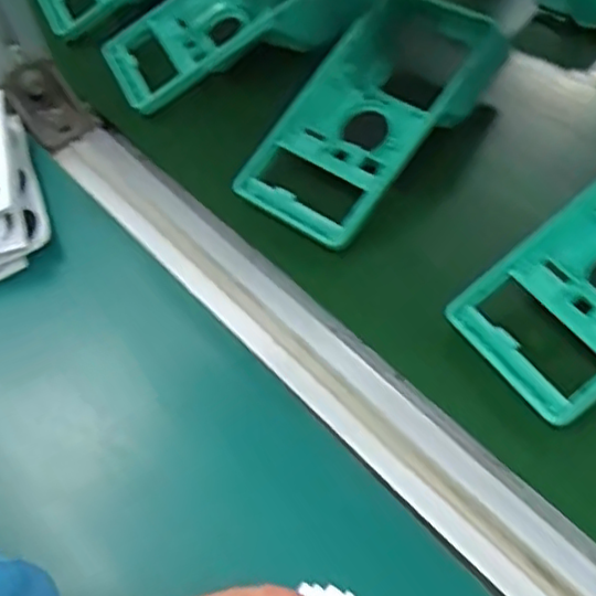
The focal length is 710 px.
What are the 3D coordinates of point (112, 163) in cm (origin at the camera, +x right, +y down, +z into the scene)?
(-11.4, -8.3, 44.1)

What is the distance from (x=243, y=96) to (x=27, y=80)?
0.15m

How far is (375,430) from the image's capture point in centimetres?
33.6

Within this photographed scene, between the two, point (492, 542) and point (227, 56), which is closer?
point (492, 542)

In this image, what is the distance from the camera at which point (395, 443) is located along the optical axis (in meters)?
0.33

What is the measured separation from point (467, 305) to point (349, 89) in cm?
16.3

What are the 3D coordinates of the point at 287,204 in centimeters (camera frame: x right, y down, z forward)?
(-0.6, -5.4, 41.4)

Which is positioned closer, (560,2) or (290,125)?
(290,125)

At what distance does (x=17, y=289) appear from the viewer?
15.43 inches

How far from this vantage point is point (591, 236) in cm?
35.9

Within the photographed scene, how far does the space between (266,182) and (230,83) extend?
0.11 metres

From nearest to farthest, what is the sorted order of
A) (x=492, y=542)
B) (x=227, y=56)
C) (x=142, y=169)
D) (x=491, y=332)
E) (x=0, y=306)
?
(x=492, y=542), (x=491, y=332), (x=0, y=306), (x=142, y=169), (x=227, y=56)

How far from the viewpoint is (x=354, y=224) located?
393 millimetres

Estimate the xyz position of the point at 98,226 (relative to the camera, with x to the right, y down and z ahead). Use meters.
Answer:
(-0.110, -0.039, 0.395)

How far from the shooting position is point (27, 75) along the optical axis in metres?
0.44

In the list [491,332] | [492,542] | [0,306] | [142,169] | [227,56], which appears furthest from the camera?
[227,56]

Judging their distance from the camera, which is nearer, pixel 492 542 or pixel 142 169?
pixel 492 542

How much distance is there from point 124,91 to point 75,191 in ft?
0.46

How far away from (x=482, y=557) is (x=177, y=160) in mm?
358

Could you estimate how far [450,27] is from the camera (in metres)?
0.48

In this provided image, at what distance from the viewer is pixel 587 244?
35.9cm

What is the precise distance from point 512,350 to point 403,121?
6.26 inches

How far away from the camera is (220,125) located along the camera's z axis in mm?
520
